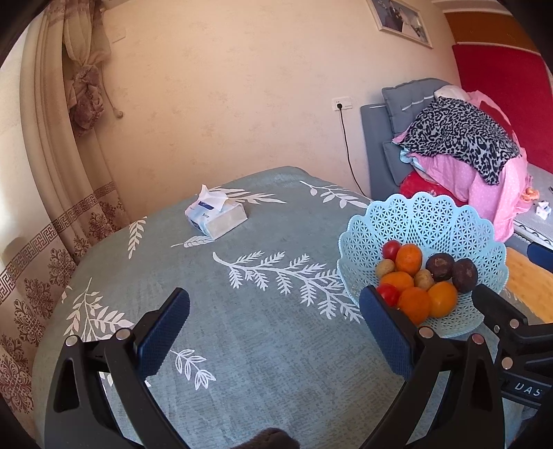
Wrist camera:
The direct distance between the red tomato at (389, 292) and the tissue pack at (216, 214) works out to 33.3 centimetres.
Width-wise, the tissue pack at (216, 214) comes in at 8.6 centimetres.
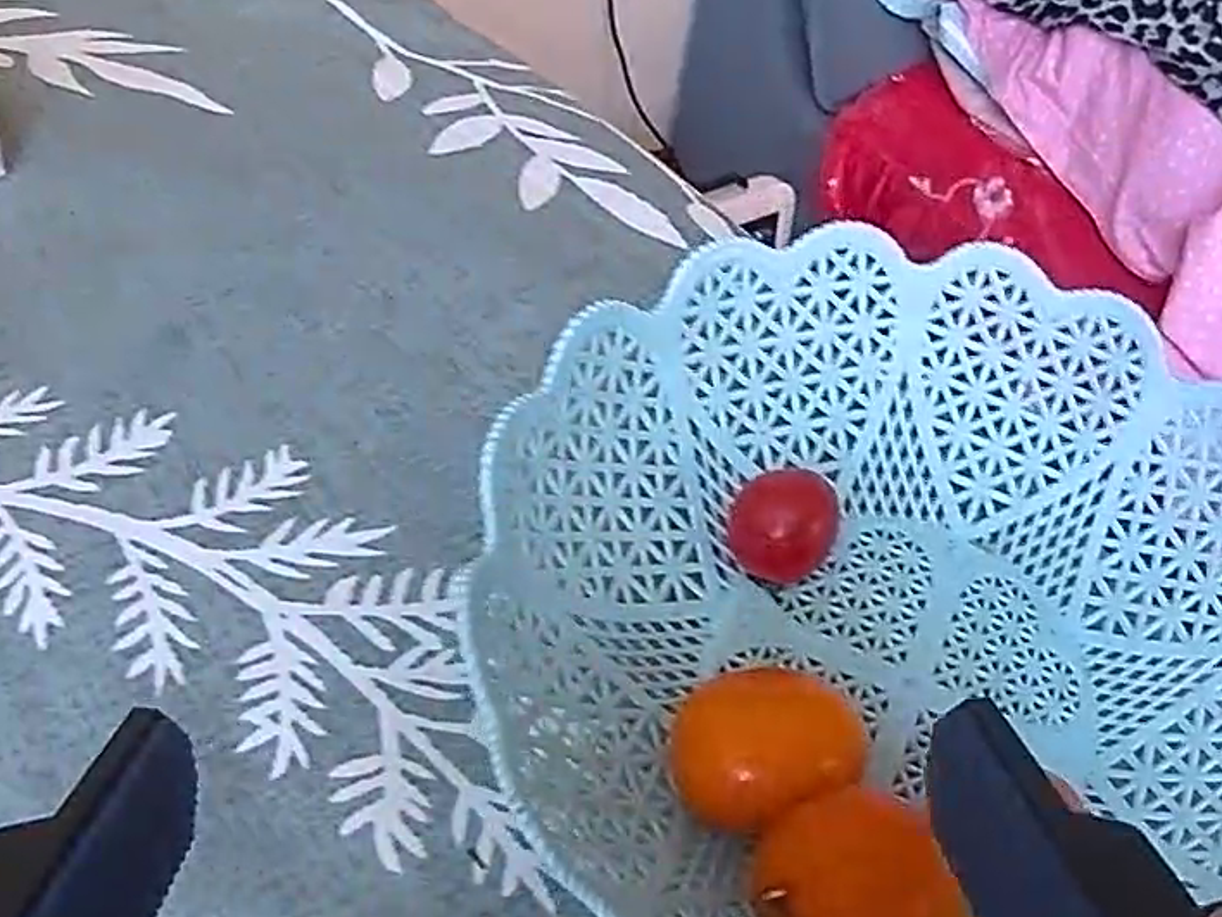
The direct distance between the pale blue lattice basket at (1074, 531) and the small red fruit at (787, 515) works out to 9.1 centimetres.
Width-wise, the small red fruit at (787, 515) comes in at 2.8 centimetres.
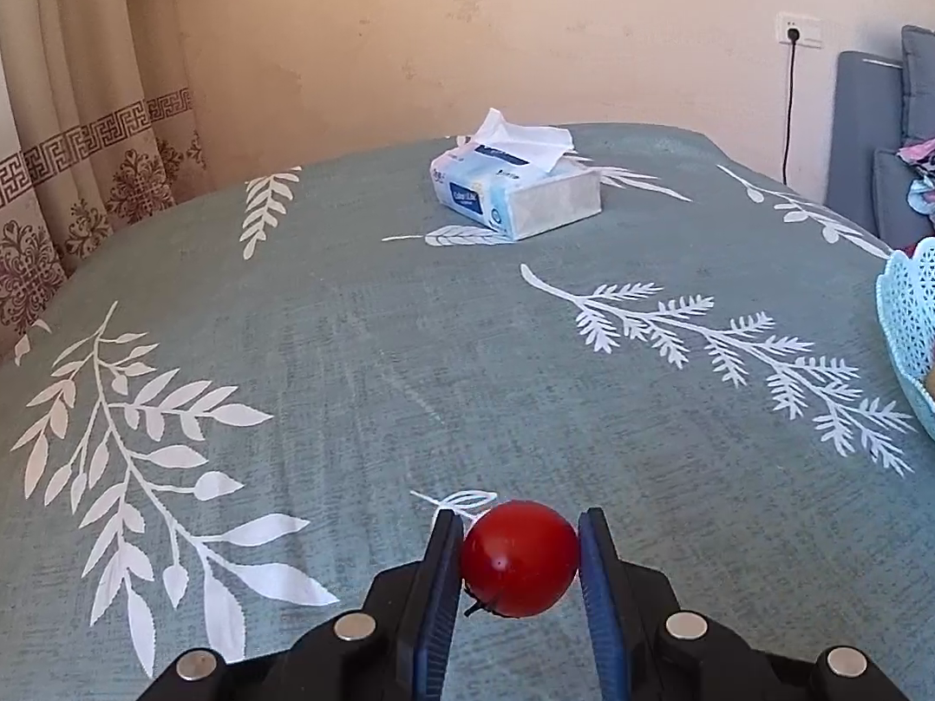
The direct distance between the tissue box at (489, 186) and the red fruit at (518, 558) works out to 33.9 centimetres.
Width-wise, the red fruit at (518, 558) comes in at 2.5 centimetres.
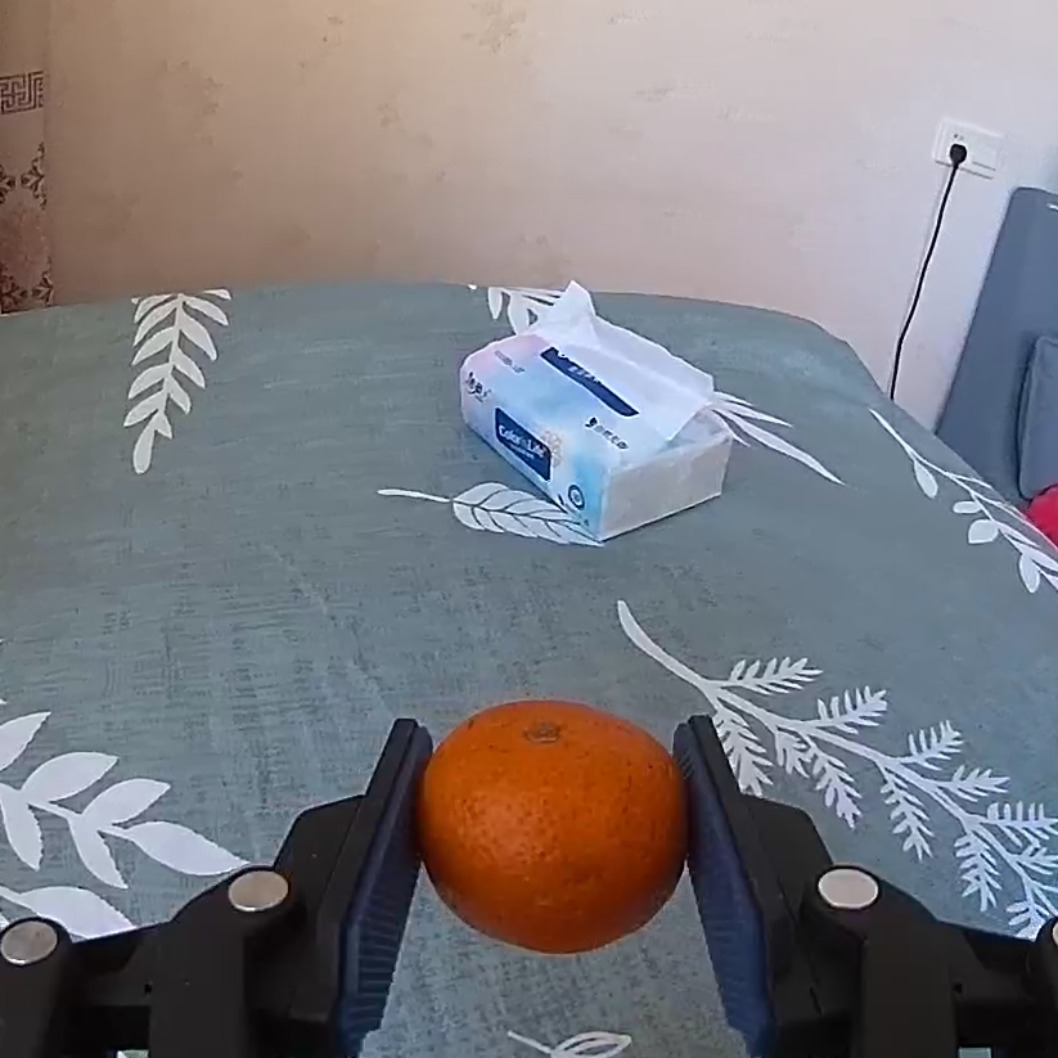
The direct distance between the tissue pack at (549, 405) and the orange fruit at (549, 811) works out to 31.6 centimetres.
